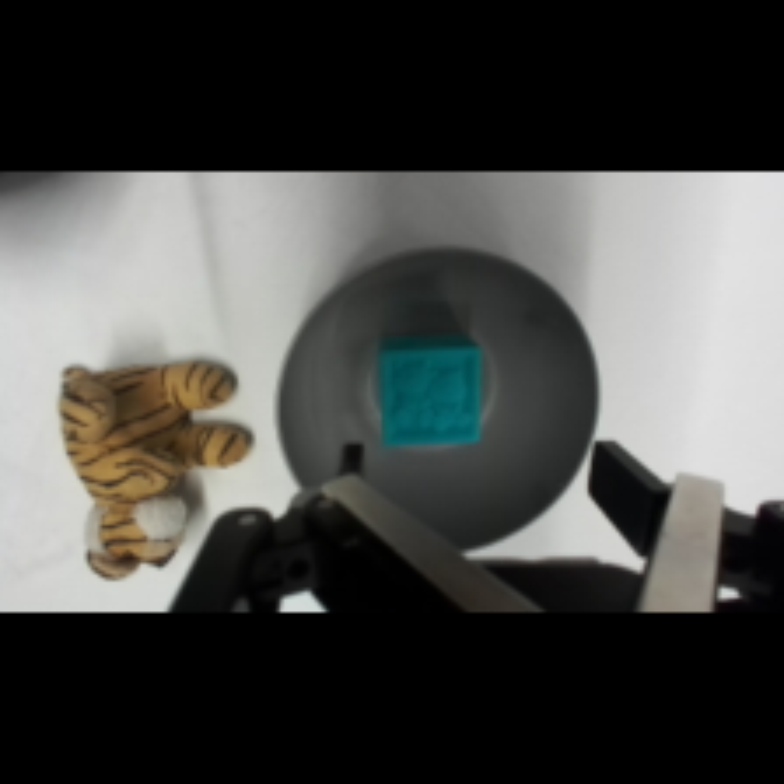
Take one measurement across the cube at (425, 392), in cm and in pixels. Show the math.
True span ≈ 5.5 cm
Endpoints: (379, 392), (481, 392)
Span in pixels = 481 - 379 = 102 px
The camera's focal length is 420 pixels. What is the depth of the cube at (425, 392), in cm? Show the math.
Depth = focal length × true span / span in pixels = 420 × 5.5 / 102 = 22.6 cm
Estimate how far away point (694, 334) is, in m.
0.28
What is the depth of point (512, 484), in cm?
26.4
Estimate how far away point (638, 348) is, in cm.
28.2
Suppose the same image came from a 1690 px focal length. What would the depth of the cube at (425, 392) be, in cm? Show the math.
Depth = focal length × true span / span in pixels = 1690 × 5.5 / 102 = 91.1 cm
